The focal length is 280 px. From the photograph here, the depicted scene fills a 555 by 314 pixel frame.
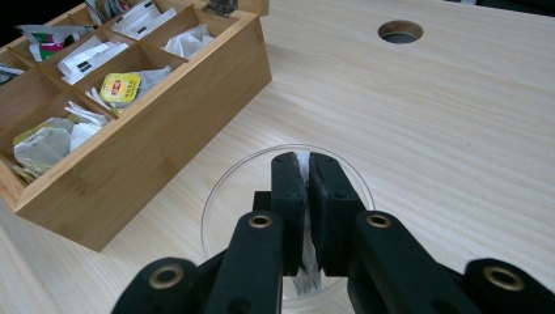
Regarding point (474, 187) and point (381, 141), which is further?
point (381, 141)

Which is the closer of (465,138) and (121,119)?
(121,119)

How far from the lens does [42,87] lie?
0.881 feet

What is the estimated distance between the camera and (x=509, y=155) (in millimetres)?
214

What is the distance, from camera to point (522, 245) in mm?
177

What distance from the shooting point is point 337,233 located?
8.0cm

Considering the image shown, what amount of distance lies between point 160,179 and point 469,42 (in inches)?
13.41

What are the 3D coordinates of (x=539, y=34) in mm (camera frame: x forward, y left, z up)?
(290, -270, 126)

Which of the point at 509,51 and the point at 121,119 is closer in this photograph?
the point at 121,119

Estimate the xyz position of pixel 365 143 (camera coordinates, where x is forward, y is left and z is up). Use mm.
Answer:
(242, -76, 12)

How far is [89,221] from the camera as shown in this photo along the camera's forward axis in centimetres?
20.3

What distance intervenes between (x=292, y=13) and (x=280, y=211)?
378mm

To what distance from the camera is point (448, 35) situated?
1.021 feet

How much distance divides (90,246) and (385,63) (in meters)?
0.318

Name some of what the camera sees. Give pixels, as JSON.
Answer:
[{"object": "tea bag", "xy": [304, 275]}, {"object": "glass", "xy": [216, 196]}]

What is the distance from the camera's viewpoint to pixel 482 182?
0.205 meters

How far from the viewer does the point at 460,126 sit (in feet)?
0.777

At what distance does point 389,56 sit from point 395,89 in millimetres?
53
